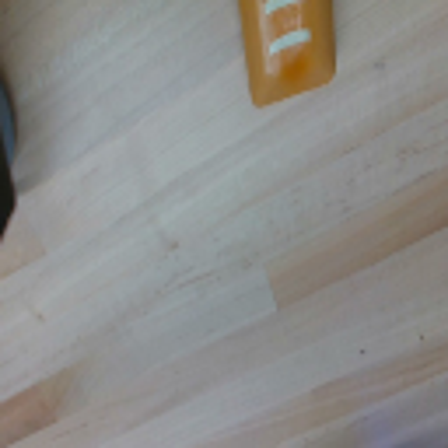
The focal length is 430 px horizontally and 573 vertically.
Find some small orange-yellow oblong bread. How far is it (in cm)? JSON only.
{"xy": [288, 43], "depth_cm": 22.6}
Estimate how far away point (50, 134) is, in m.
0.260
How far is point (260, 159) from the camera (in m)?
0.270
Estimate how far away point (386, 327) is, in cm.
32.2
